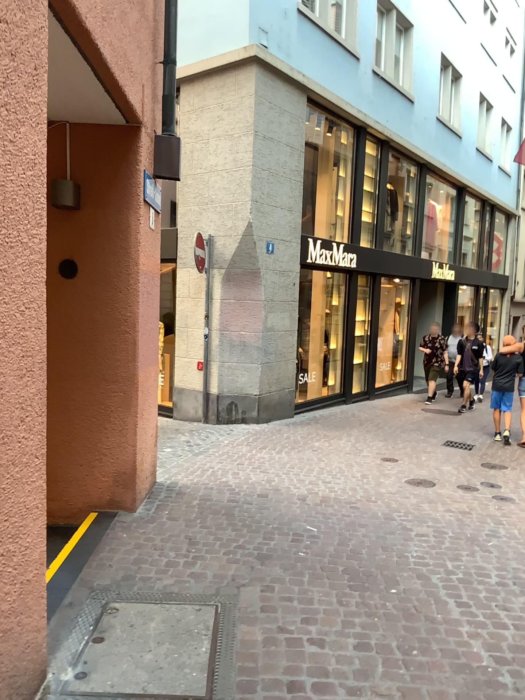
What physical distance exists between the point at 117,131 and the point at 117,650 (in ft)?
10.5

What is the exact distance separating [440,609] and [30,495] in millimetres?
2149

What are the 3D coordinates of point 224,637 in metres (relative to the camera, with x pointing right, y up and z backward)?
(-0.17, -1.32, -2.62)

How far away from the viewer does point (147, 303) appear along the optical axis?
4.56 metres

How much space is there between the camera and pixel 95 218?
4039 mm

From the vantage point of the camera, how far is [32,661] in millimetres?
2137

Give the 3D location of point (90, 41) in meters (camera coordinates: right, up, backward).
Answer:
(-0.80, 1.42, -2.74)

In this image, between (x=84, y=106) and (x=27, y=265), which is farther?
(x=84, y=106)

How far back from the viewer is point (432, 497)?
494 centimetres

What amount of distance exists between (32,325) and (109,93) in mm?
1892

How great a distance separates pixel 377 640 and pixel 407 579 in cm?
73

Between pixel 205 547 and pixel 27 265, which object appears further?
pixel 205 547

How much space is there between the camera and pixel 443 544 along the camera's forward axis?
3900 millimetres

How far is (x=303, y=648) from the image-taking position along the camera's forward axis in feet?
8.40

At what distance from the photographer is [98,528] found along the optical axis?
3.85 meters

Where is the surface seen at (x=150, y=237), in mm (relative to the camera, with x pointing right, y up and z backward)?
(-843, 792, -4422)

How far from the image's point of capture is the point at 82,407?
13.6 ft

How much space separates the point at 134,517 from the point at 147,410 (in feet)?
3.03

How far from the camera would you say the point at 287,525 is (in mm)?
4133

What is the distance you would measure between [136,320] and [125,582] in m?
1.91
